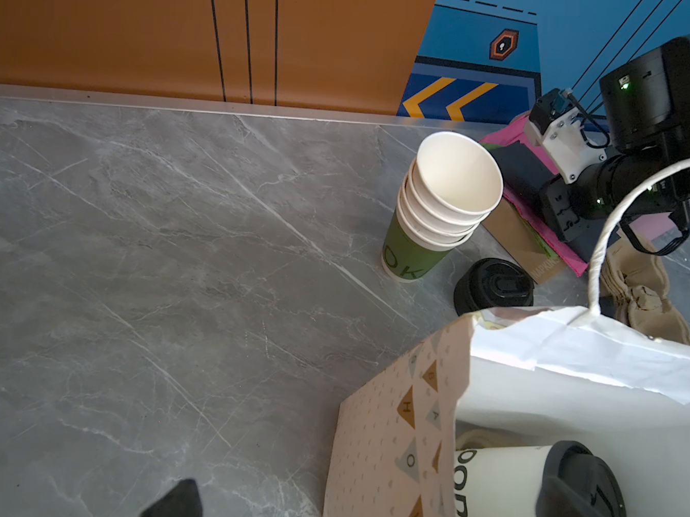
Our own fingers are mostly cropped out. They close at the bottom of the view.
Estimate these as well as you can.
Question: Is the closest approach of the TCP's axis to the cup at column 408, row 254 within 30 mm? True or false?
Answer: False

Question: If the gripper moves 200 mm in the direction it points, is it still short of the cup at column 408, row 254, or not? True or false?
Answer: True

